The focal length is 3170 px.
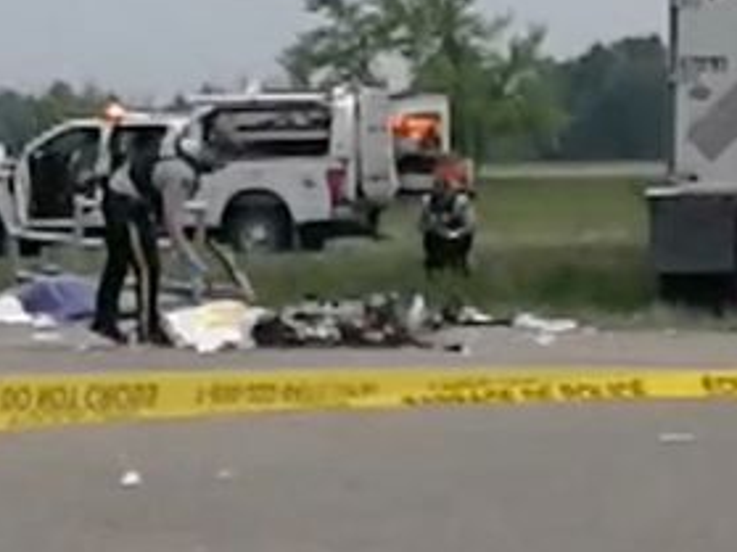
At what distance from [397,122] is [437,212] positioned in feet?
55.5

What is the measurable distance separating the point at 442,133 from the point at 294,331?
2907 cm

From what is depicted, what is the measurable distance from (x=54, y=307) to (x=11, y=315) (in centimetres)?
33

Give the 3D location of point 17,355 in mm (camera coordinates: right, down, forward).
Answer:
(-2182, 494, 19625)

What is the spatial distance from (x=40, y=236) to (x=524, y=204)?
101 feet

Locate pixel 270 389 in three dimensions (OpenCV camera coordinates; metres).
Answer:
(-0.39, 0.46, 12.71)

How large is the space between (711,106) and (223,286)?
4326 mm

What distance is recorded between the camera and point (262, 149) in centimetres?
3705

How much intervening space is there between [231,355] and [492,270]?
8.06 m

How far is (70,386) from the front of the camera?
12208 millimetres

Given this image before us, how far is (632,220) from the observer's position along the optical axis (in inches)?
1934

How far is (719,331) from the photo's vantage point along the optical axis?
73.4ft

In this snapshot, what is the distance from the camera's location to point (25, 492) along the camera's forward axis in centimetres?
1237

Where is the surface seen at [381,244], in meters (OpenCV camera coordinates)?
(0.15, -0.37, 36.82)

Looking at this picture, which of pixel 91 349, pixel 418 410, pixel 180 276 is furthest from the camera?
pixel 180 276

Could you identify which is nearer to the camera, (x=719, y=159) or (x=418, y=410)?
(x=418, y=410)

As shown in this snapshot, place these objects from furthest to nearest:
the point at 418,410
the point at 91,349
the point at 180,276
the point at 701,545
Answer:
the point at 180,276 → the point at 91,349 → the point at 418,410 → the point at 701,545

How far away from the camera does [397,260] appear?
2976 centimetres

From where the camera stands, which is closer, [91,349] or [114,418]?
[114,418]

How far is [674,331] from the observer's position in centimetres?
2243

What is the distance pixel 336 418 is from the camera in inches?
606

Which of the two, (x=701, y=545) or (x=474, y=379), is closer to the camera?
(x=701, y=545)

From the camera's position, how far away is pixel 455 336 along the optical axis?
21414 millimetres
